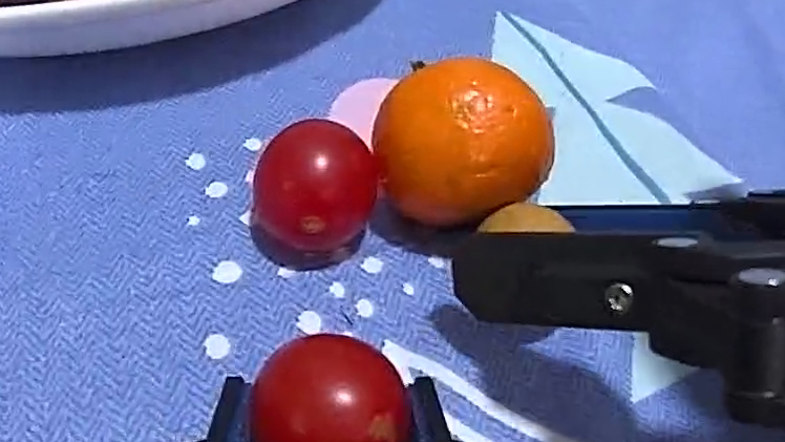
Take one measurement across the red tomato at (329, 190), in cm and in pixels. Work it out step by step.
Physical size ≈ 2.9 cm
Edge pixels: (252, 187), (378, 192)
Size in the image = sqrt((378 - 252)^2 + (192 - 187)^2) = 126 px
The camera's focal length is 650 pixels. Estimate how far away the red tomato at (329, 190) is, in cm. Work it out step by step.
Depth = focal length * physical size / size in the image = 650 * 2.9 / 126 = 15.0 cm
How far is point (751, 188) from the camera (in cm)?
19.5
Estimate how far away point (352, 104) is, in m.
0.20
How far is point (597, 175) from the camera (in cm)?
19.0
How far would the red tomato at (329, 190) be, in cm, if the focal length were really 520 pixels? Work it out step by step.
Depth = focal length * physical size / size in the image = 520 * 2.9 / 126 = 12.0 cm
